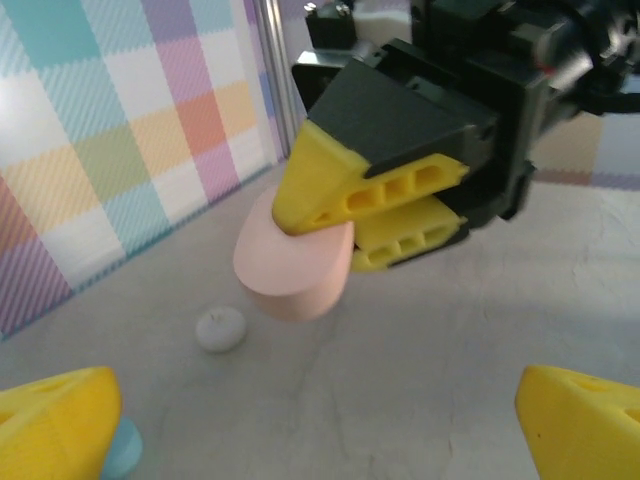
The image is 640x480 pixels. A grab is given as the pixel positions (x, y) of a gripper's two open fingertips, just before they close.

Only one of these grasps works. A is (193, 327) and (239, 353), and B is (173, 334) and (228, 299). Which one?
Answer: A

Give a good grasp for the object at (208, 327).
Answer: [[189, 348], [256, 320]]

